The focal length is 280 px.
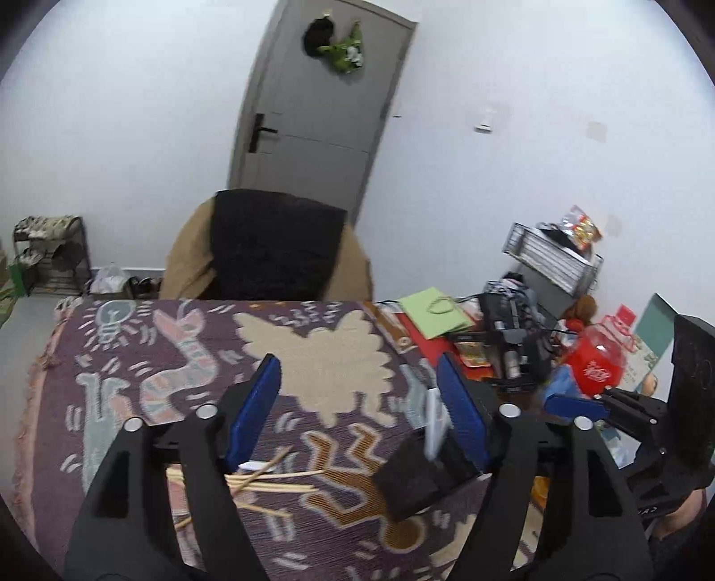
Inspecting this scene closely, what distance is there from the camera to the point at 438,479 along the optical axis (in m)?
0.185

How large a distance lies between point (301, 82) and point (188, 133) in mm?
686

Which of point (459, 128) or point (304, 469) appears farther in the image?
point (459, 128)

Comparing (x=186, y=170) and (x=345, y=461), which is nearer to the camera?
(x=345, y=461)

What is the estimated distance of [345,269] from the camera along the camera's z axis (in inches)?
24.84

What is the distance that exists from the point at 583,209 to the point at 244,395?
891 millimetres

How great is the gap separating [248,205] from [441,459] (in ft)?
1.921

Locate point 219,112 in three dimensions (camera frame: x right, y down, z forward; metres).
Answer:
(-0.744, -0.939, 1.131)

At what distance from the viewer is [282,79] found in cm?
115.9

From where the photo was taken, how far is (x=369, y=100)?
141.6cm

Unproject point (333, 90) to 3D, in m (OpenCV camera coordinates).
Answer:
(-0.141, -1.137, 1.303)

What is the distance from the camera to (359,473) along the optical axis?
28.0cm

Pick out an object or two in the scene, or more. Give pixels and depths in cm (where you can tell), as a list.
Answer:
- wire rack (554,254)
- grey door (322,94): 129.3 cm

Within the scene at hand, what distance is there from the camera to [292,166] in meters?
1.488

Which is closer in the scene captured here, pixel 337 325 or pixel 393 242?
pixel 337 325

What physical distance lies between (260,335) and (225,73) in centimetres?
145.0

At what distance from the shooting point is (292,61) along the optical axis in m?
1.108

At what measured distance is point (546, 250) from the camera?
0.569m
